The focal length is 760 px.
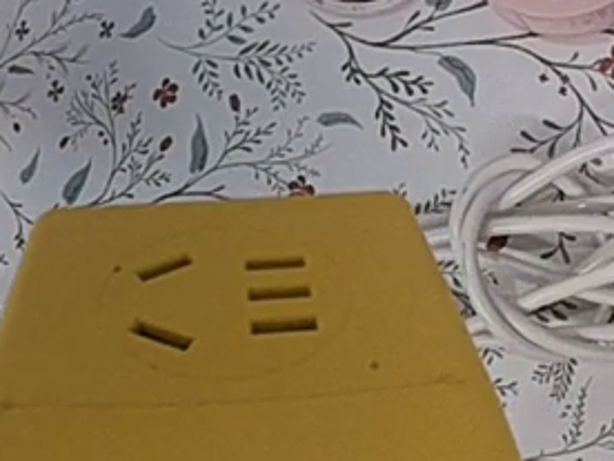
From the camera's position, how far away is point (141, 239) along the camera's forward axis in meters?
0.102

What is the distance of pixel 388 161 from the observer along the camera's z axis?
35.5cm

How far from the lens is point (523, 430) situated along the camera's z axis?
318 mm

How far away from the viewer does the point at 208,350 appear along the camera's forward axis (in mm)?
85

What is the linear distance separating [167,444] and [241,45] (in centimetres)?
34.7

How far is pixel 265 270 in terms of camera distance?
0.099 metres

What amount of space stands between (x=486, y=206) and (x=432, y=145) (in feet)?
0.190

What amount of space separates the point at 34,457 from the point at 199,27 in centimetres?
36.9

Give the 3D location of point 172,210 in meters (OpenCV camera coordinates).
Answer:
(-0.019, -0.003, 0.109)

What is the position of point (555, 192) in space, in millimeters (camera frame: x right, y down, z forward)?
(107, -14, 317)

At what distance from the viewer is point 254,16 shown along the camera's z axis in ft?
1.297

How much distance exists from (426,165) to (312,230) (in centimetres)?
24.9

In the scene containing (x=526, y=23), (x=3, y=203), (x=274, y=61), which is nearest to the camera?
(x=526, y=23)

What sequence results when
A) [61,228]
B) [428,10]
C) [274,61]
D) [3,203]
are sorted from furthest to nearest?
1. [3,203]
2. [274,61]
3. [428,10]
4. [61,228]

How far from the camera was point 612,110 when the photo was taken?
1.007 ft

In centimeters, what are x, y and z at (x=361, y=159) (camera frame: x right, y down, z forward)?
(2.6, -3.4, 36.2)

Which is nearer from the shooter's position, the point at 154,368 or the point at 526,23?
the point at 154,368

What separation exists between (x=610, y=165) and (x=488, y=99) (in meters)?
0.064

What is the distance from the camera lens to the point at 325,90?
37.3 centimetres

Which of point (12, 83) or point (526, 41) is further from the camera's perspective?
point (12, 83)

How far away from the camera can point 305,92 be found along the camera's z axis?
37.8cm

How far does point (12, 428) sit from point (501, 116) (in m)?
0.291

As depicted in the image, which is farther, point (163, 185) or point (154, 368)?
point (163, 185)
